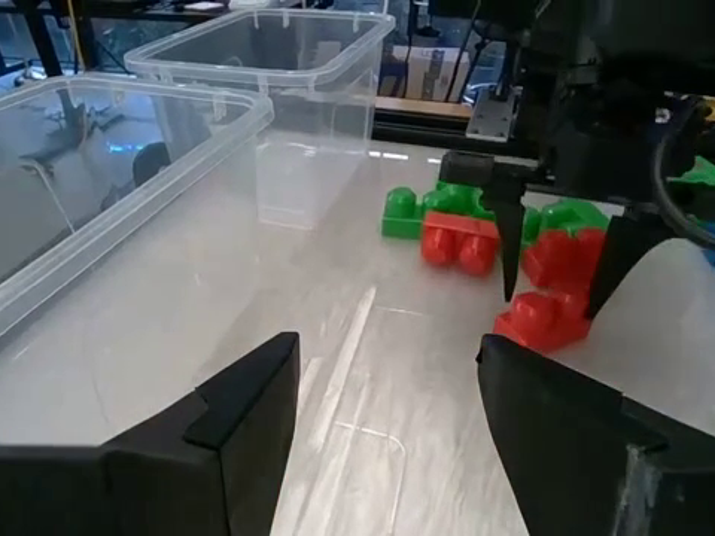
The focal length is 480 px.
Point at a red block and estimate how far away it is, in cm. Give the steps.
Location: (544, 325)
Opposite edges: (495, 322), (589, 322)
Size in pixels = 589 - 495 = 94 px
Real size ≈ 6.2 cm
Depth = focal length × real size / size in pixels = 480 × 6.2 / 94 = 31.7 cm
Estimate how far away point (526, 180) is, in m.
0.303
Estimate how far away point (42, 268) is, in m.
0.164
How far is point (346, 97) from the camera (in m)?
0.443
